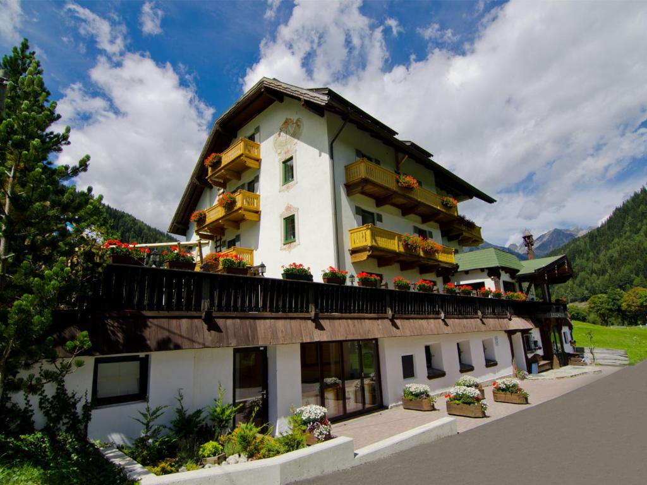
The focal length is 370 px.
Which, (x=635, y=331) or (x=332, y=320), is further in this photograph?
(x=635, y=331)

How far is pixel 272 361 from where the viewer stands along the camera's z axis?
39.3ft

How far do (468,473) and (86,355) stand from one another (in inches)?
324

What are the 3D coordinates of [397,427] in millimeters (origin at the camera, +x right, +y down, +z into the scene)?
(2499, 6274, 12727)

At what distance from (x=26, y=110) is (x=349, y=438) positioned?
9442 millimetres

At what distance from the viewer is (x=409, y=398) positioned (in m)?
15.6

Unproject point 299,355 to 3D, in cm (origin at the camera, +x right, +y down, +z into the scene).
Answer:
(-82, 380, 1256)

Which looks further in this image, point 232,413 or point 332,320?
point 332,320

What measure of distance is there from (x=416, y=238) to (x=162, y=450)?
17.5m

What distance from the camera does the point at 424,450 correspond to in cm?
969

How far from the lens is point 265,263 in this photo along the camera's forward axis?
2234 cm

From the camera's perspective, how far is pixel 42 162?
739 centimetres

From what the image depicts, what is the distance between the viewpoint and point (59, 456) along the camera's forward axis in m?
6.47

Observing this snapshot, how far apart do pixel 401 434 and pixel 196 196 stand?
27315 mm

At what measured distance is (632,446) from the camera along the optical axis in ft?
30.8

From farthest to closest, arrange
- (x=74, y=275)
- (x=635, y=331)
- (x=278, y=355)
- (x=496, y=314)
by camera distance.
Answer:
(x=635, y=331) → (x=496, y=314) → (x=278, y=355) → (x=74, y=275)

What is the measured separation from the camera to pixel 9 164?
22.9 feet

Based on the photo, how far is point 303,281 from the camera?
12.7 metres

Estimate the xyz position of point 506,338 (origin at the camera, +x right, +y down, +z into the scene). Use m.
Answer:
(12.58, 6.58, 25.78)

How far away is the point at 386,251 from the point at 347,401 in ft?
27.9

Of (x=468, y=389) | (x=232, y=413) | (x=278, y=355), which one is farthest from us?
(x=468, y=389)

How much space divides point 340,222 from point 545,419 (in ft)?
39.8

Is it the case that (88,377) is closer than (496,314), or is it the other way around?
(88,377)
